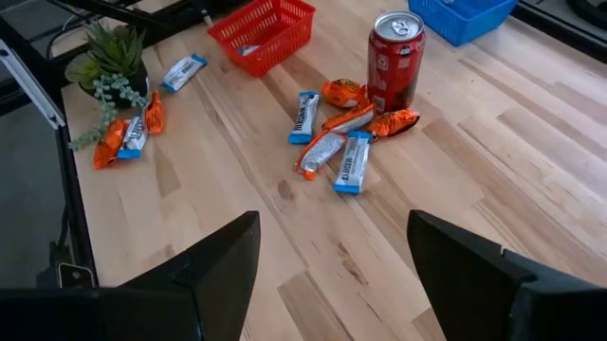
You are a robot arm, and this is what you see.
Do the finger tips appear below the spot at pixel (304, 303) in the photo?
No.

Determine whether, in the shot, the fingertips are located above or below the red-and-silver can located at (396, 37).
Below.

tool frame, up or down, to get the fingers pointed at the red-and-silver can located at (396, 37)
Up.

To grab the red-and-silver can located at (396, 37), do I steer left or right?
Right.

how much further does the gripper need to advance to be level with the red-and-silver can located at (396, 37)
About 0.273m.

